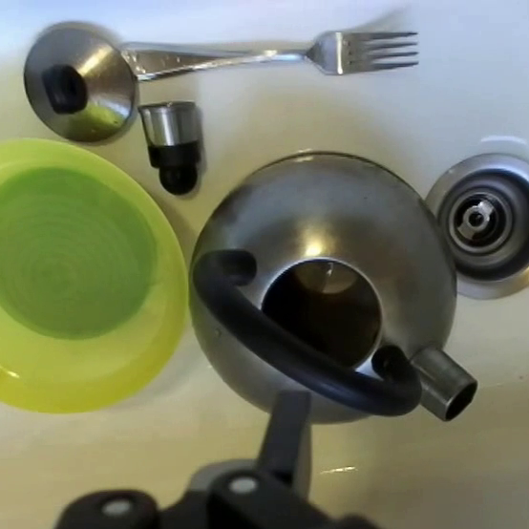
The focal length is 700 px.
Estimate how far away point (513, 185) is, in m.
0.535
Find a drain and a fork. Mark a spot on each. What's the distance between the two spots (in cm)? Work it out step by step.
Drain: pixel (493, 199), depth ≈ 53.9 cm
Fork: pixel (344, 51), depth ≈ 48.8 cm
Gap across the image ≈ 14.6 cm
Depth gap = 53.9 - 48.8 = 5.1 cm
Total distance = √(gap across the image² + depth gap²) = √(14.6² + 5.1²) = 15.5 cm
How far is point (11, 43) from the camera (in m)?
0.482
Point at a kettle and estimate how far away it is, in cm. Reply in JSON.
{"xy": [323, 299], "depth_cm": 43.5}
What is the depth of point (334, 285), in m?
0.432
